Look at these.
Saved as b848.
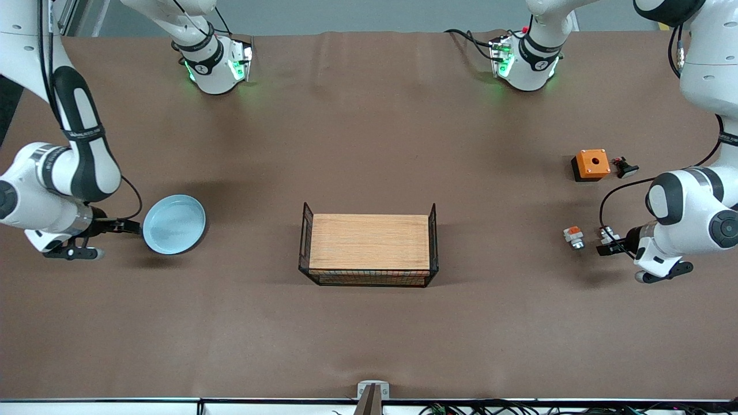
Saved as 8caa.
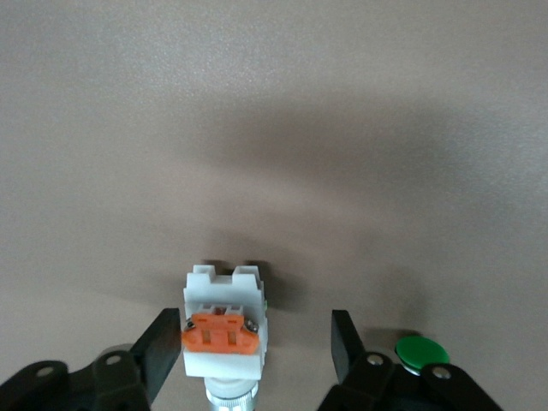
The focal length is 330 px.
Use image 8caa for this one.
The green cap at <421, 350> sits 3.3 inches from the gripper's fingertips.
